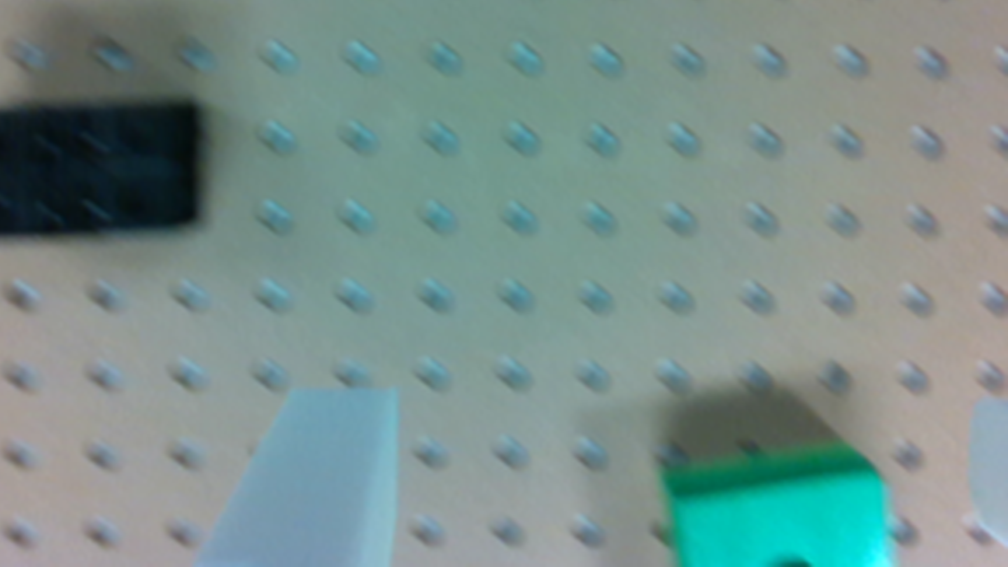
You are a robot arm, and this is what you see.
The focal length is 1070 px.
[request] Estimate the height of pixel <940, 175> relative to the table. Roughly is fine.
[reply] Pixel <940, 175> is 0 in above the table.
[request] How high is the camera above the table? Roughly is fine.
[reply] The camera is 13 in above the table.
